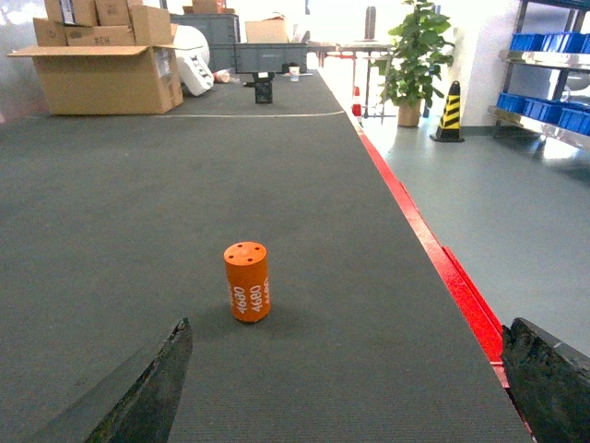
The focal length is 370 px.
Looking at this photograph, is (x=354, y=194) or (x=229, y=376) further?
(x=354, y=194)

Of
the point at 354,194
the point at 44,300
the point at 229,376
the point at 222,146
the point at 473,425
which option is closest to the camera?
the point at 473,425

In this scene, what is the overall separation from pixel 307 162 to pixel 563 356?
0.857 meters

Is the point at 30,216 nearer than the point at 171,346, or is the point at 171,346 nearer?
the point at 171,346

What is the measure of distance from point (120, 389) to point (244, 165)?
0.853 m

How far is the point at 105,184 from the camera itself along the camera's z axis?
79.6 cm

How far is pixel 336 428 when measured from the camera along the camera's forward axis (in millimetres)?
294

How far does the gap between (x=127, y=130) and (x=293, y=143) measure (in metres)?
0.592

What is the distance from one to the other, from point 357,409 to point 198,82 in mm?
1891

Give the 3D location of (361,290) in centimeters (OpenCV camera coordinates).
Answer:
(7.5, 7.5, 45.5)

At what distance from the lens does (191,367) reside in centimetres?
35.1

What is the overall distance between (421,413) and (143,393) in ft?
0.955

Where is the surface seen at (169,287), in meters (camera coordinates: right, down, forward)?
(-0.165, 0.073, 0.462)

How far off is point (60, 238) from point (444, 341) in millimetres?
578

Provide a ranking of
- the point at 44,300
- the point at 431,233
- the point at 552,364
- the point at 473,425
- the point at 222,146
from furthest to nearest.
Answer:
1. the point at 222,146
2. the point at 431,233
3. the point at 44,300
4. the point at 473,425
5. the point at 552,364

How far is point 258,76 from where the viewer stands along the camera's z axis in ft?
5.218

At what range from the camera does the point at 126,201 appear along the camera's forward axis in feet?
2.338

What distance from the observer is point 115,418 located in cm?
6.5

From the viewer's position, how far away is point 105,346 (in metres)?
0.374

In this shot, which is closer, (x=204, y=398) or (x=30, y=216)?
(x=204, y=398)

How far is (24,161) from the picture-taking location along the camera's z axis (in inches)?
37.52

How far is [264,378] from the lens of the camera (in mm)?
339

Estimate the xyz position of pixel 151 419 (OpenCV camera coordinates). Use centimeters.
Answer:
(-3.1, 4.0, 7.7)
